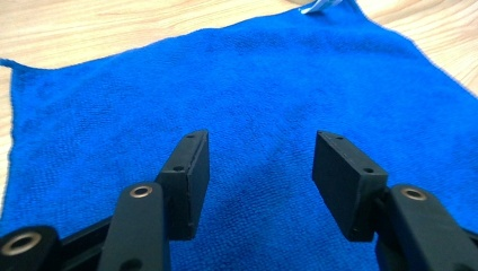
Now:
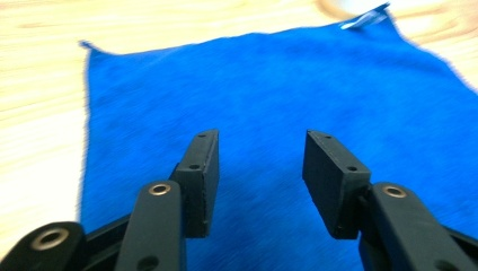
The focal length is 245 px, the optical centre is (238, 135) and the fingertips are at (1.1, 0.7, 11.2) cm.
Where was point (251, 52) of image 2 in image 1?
[201, 51]
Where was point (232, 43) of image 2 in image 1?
[179, 43]
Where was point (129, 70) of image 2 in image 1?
[63, 86]
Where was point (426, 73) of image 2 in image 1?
[392, 56]
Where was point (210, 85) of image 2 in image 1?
[155, 92]
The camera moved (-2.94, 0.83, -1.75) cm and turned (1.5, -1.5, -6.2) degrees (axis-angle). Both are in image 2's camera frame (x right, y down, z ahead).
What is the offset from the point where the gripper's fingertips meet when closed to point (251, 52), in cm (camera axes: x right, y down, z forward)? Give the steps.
In image 1: (201, 51)
Lens distortion: small
Without the rotation = (201, 51) rotated by (-1.5, 1.5, 6.2) degrees = (217, 55)
Shift in x = 217 - 251 = -34 px
Pixels from centre = 217 - 238 = -21 px
Depth = (focal length * move right - pixels from centre * move ahead) / shift = (245 * (-2.94) - (-21) * (-1.75)) / (-34) = (-720.3 - 36.75) / (-34) = -757.05 / (-34) = 22.3 cm
Right of the camera = (x - centre x) * depth / focal length = (251 - 238) * 22.3 / 245 = 1.2 cm
Down from the camera = (y - centre y) * depth / focal length = (52 - 135) * 22.3 / 245 = -7.6 cm
Offset = (right, down, depth) - fingertips = (1.2, -7.6, 22.3) - (1.1, 0.7, 11.2) = (0.1, -8.3, 11.1) cm
Would the fingertips close on that exact spot? no
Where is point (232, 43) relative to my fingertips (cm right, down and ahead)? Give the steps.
In image 1: (179, 43)
Lens distortion: small
Without the rotation = (179, 43) rotated by (-1.5, 1.5, 6.2) degrees = (196, 45)
Shift in x = 196 - 232 = -36 px
Pixels from centre = 196 - 238 = -42 px
Depth = (focal length * move right - pixels from centre * move ahead) / shift = (245 * (-2.94) - (-42) * (-1.75)) / (-36) = (-720.3 - 73.5) / (-36) = -793.8 / (-36) = 22.0 cm
Right of the camera = (x - centre x) * depth / focal length = (232 - 238) * 22.0 / 245 = -0.5 cm
Down from the camera = (y - centre y) * depth / focal length = (43 - 135) * 22.0 / 245 = -8.3 cm
Offset = (right, down, depth) - fingertips = (-0.5, -8.3, 22.0) - (1.1, 0.7, 11.2) = (-1.6, -9.0, 10.8) cm
Would the fingertips close on that exact spot? no
